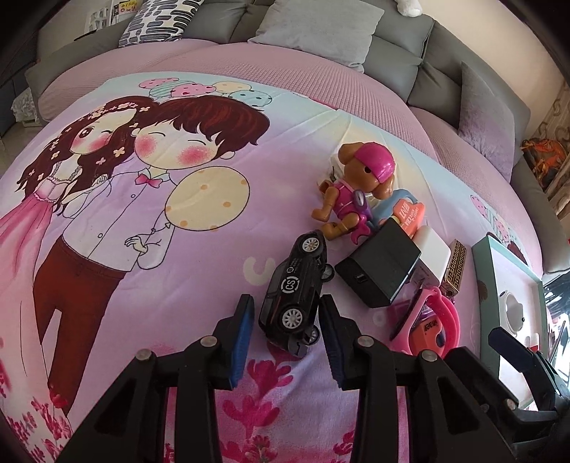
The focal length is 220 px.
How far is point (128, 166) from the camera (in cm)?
15.0
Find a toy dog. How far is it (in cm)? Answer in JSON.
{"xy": [369, 164], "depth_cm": 13.2}
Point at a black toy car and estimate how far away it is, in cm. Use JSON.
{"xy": [289, 306], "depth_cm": 10.2}
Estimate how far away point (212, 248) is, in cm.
13.6
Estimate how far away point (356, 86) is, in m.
0.401
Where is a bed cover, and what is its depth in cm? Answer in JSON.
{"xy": [187, 238], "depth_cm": 13.4}
